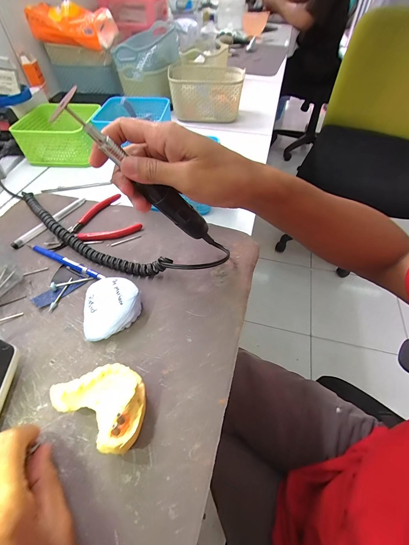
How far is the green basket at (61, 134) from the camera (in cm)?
48.3
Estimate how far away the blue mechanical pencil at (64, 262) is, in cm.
31.9
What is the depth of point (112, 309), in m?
0.250
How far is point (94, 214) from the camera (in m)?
0.336
